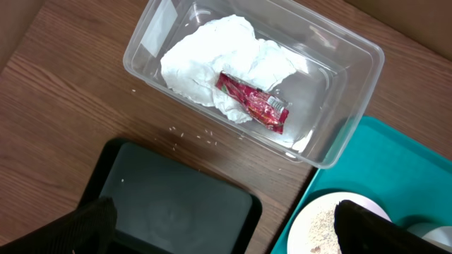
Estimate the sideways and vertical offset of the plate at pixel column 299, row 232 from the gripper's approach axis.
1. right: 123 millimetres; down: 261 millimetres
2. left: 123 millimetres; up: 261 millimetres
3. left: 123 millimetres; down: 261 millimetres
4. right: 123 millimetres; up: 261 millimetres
1

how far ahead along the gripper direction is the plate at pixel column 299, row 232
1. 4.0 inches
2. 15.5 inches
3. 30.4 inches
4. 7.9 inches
4

